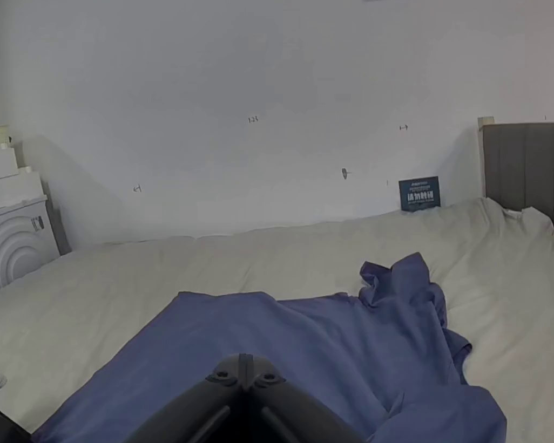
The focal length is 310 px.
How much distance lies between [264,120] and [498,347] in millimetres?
1123

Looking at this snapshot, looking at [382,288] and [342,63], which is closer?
[382,288]

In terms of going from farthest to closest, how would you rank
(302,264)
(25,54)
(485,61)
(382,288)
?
(25,54) → (485,61) → (302,264) → (382,288)

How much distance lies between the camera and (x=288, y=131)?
1.221 m

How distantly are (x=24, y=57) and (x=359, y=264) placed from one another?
219.8 cm

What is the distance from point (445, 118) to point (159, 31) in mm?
1316

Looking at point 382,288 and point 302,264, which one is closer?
point 382,288

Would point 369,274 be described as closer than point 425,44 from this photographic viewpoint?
Yes

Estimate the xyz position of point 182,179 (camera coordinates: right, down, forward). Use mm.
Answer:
(-428, -191, 1345)

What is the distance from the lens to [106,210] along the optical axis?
4.778 ft

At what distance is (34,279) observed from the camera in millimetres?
976

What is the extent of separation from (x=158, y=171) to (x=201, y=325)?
98.8 cm

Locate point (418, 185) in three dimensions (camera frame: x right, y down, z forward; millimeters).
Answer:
(589, -149, 1187)

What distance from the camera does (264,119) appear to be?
4.013 ft

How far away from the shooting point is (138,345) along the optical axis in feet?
1.694

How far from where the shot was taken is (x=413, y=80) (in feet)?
3.565

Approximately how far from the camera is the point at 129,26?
1185 mm

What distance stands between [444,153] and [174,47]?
4.125 feet

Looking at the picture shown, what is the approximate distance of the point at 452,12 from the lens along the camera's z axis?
0.971m

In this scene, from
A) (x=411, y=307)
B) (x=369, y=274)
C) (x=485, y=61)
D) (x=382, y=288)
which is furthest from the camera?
(x=485, y=61)

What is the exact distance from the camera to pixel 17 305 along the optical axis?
74.5 centimetres

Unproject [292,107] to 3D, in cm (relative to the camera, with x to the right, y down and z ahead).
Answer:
(7.0, -46.5, 119.4)

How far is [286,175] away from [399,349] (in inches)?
37.27
